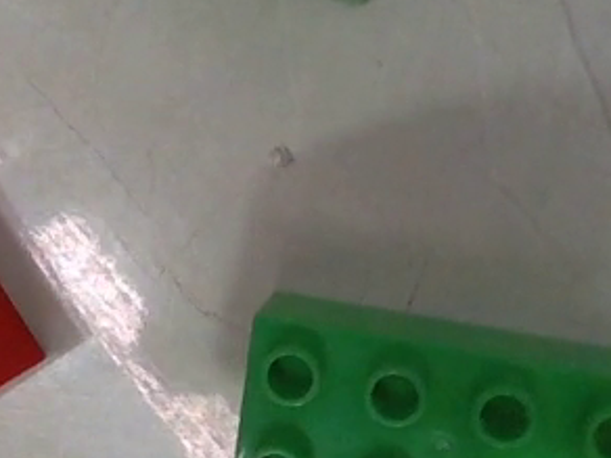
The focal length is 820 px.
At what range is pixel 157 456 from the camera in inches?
6.15

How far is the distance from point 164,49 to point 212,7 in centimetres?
1.2

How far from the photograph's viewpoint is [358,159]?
14.4cm

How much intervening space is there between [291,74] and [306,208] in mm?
24

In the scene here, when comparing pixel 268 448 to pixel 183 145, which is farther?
pixel 183 145

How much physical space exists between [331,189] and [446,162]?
0.066ft

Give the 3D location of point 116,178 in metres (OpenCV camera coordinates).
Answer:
(-0.035, -0.009, 0.151)

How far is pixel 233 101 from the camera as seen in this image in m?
0.146

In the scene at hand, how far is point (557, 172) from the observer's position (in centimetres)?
14.0

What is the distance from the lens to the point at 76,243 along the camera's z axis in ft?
0.503

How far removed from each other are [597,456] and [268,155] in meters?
0.071

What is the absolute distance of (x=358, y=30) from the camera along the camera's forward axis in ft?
0.464

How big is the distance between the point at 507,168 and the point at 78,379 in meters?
0.088

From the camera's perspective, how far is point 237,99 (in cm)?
14.6

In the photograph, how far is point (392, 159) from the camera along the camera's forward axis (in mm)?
144

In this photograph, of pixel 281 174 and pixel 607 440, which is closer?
pixel 607 440

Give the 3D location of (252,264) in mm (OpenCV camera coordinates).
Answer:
(-10, 6, 149)

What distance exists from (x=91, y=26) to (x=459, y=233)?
76mm

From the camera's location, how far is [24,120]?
0.152 meters

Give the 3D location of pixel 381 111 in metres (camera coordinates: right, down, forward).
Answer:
(0.013, -0.020, 0.143)

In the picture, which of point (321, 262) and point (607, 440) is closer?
point (607, 440)
